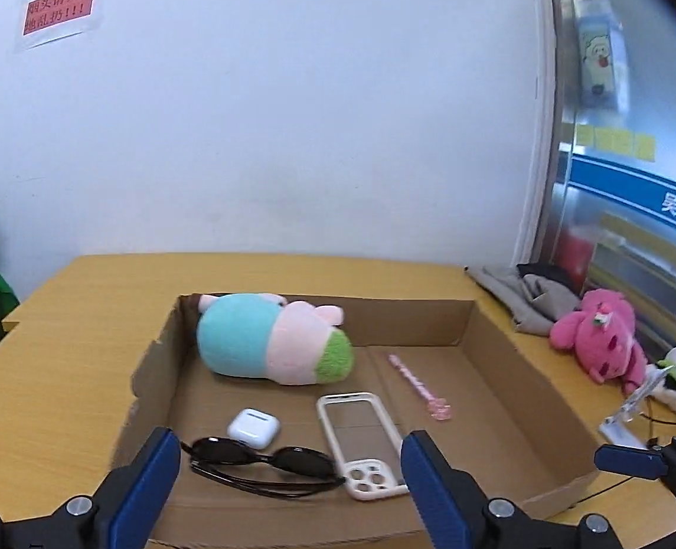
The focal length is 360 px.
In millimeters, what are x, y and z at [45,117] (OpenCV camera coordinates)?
(-722, -457, 654)

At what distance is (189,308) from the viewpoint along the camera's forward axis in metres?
0.435

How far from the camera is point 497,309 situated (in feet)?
2.517

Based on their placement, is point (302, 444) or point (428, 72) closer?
point (302, 444)

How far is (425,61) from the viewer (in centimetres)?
81.7

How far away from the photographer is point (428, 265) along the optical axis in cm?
99.5

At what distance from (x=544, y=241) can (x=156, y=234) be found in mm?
1137

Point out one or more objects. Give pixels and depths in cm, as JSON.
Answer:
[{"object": "glossy black plastic sunglasses", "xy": [263, 463], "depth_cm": 30.0}, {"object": "white phone case", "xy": [360, 445], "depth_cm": 34.2}]

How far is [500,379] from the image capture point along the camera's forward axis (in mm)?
452

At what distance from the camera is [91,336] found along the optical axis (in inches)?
18.24

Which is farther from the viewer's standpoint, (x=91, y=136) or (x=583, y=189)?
(x=583, y=189)

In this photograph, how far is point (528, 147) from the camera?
953 millimetres

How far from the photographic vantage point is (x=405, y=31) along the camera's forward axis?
2.556 feet

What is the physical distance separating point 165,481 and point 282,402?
31.5 centimetres

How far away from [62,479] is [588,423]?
671mm

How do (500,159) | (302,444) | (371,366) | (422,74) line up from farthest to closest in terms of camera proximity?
(500,159), (422,74), (371,366), (302,444)

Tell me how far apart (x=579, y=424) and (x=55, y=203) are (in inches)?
45.34

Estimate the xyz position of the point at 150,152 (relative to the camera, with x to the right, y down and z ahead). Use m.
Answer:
(-0.440, -0.316, 0.769)
